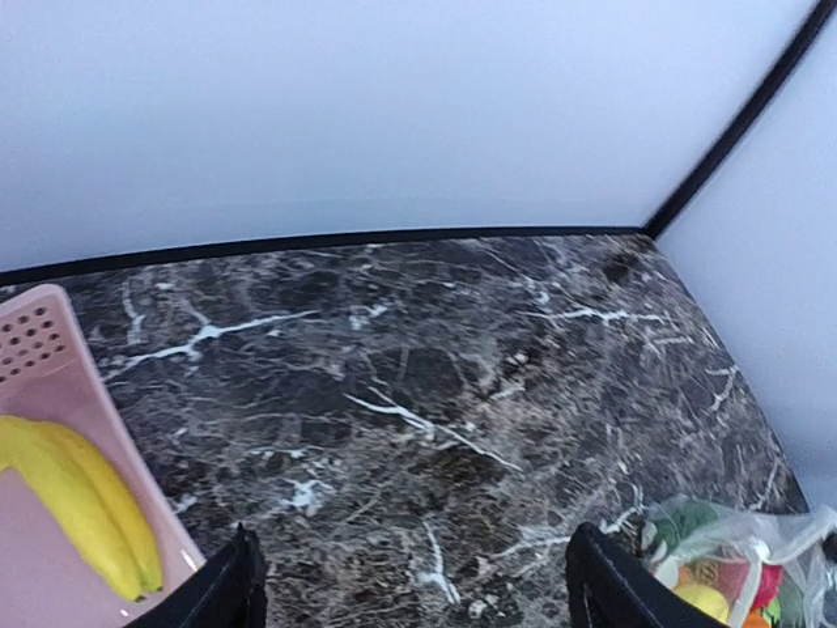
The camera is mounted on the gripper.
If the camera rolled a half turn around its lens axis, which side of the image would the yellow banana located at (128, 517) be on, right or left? right
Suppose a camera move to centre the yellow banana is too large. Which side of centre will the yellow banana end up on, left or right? right
